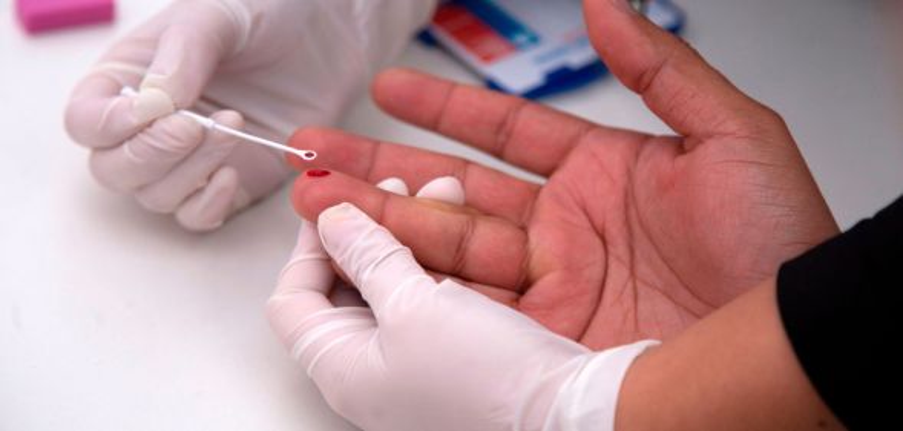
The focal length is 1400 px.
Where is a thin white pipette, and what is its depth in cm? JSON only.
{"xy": [233, 131], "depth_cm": 43.7}
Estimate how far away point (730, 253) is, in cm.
39.9
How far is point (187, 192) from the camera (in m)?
0.448
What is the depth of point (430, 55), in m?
0.557
